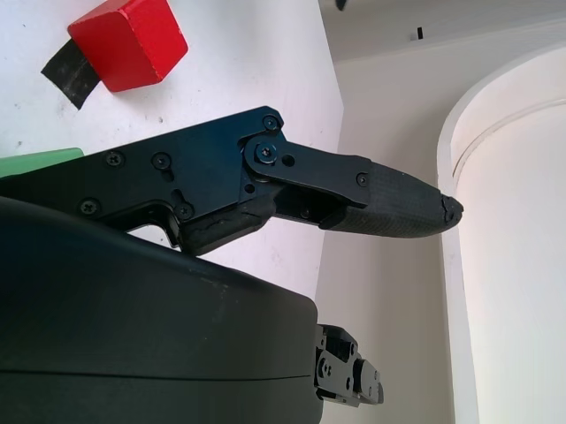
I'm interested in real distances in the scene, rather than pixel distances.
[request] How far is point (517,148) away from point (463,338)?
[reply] 57.5 cm
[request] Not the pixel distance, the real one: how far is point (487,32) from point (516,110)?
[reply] 28.4 cm
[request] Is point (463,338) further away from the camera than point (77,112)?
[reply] yes
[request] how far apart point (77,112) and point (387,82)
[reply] 95.7 cm
